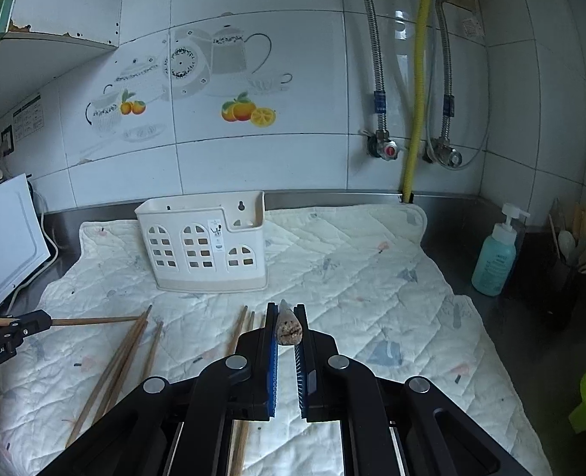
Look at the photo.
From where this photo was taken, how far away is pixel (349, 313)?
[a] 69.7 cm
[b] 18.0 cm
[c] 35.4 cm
c
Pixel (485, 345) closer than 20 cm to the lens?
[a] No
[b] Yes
a
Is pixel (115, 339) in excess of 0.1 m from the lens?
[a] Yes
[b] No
a
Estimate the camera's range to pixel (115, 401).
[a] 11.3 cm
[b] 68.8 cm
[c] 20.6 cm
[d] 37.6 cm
c
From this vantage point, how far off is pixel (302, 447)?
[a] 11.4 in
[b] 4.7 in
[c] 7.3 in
c
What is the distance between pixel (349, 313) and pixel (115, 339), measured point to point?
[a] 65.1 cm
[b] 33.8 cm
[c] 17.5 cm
b
